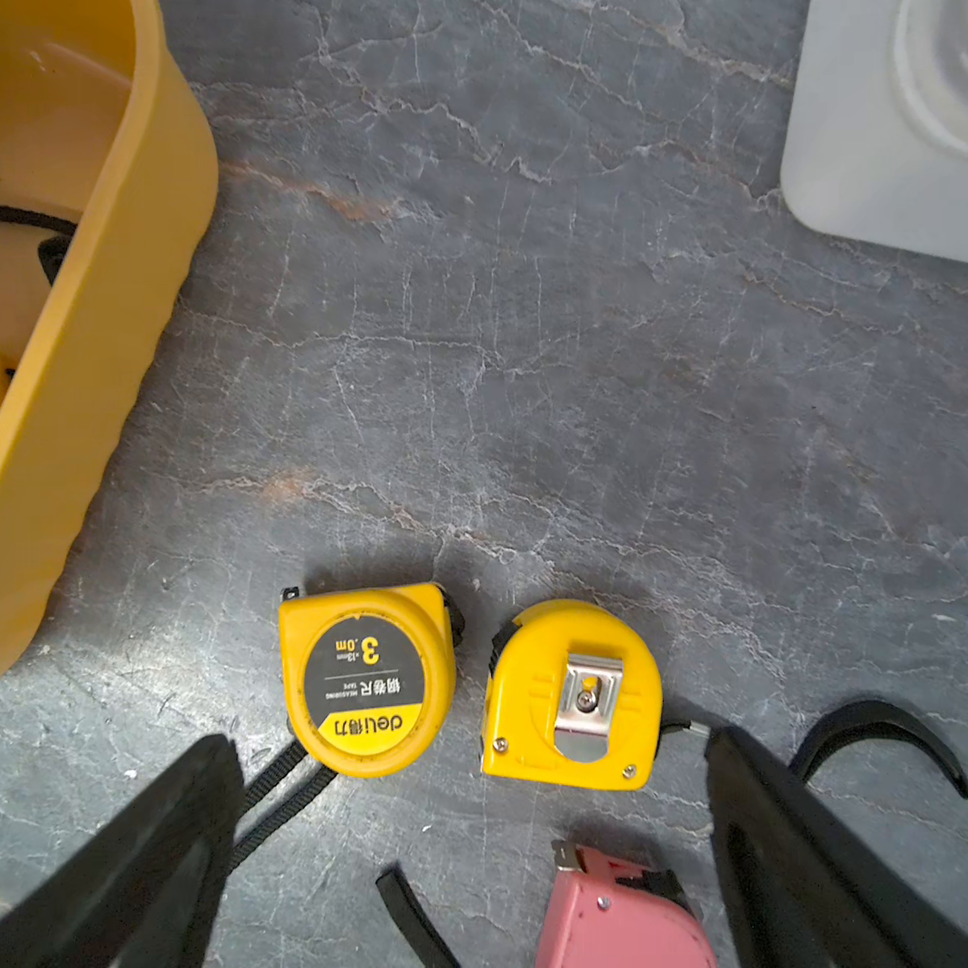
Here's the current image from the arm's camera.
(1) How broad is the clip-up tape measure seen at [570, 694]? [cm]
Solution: Around 5.8cm
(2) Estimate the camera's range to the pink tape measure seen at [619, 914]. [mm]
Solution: Around 183mm
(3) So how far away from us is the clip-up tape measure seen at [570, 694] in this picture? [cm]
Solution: Around 17.8cm
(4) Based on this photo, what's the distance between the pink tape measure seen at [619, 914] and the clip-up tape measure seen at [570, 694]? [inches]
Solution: Around 2.9in
